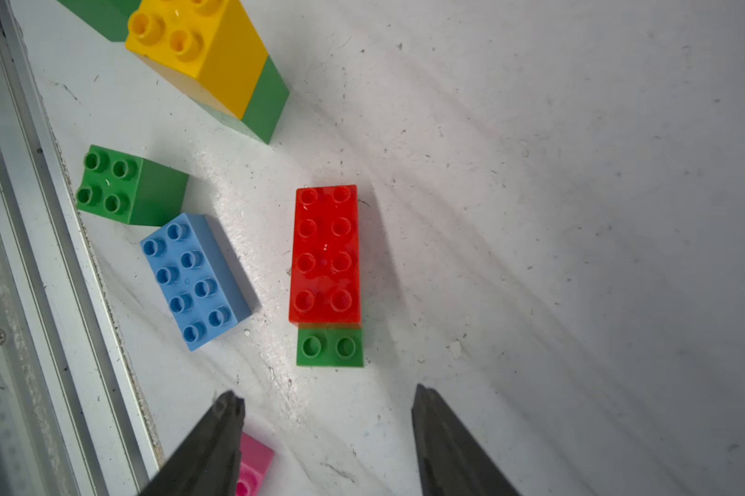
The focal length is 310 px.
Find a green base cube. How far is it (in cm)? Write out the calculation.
Pixel: (333, 345)
Endpoints: (297, 346), (362, 347)
Size in the image = sqrt((362 - 297)**2 + (347 - 346)**2) = 65 px
Actual size ~ 3.0 cm
Distance from the camera = focal length * actual size / size in the image = 310 * 3.0 / 65 = 14.3 cm
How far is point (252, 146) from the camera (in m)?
0.185
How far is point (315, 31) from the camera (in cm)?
18.2
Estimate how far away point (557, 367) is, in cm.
15.9
